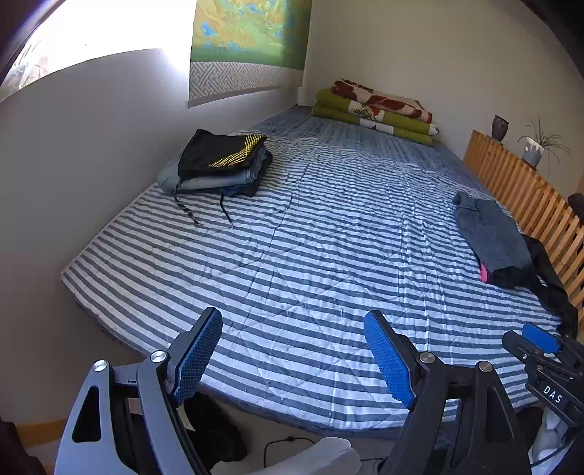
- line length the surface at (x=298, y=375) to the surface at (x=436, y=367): 23 cm
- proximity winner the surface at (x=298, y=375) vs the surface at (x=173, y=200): the surface at (x=298, y=375)
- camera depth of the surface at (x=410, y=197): 60 cm
